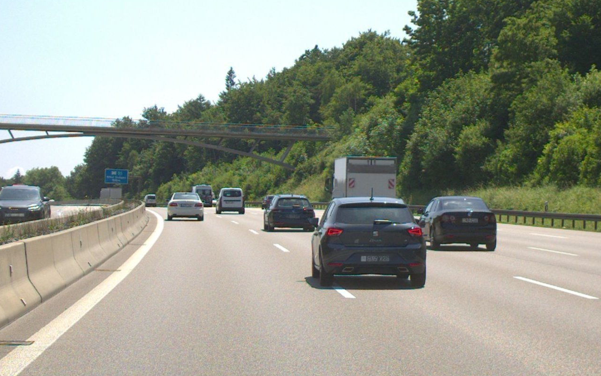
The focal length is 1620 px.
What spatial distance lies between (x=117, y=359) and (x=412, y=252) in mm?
10348

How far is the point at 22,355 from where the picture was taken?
14613 millimetres

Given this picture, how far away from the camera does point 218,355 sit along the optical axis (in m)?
15.0

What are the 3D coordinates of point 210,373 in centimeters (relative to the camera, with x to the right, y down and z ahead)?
(-75, 153, 1338)

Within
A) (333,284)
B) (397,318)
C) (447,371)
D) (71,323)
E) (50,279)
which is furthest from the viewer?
(333,284)

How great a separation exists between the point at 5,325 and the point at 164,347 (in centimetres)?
204

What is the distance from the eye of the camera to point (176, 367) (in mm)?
13883

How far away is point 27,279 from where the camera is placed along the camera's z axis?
19861mm

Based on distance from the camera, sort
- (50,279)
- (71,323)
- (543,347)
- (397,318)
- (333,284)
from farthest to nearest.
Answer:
(333,284), (50,279), (397,318), (71,323), (543,347)

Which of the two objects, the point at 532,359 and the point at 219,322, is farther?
the point at 219,322

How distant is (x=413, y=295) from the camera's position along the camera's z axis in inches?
943

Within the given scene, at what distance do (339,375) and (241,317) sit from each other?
241 inches

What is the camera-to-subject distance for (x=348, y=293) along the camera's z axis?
957 inches

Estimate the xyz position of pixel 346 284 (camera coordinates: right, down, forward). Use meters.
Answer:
(0.69, 1.44, 24.41)

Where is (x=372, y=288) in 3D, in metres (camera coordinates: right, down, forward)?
(1.14, 1.59, 25.67)

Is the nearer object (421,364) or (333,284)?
(421,364)

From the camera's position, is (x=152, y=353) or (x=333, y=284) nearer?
(x=152, y=353)

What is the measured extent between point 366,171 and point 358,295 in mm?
50363

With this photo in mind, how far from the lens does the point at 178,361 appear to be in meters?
14.4

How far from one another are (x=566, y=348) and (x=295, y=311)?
515 centimetres

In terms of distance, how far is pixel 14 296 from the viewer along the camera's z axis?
60.3 feet

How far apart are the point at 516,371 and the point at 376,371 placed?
1.22 m

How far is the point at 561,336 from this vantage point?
57.1 feet
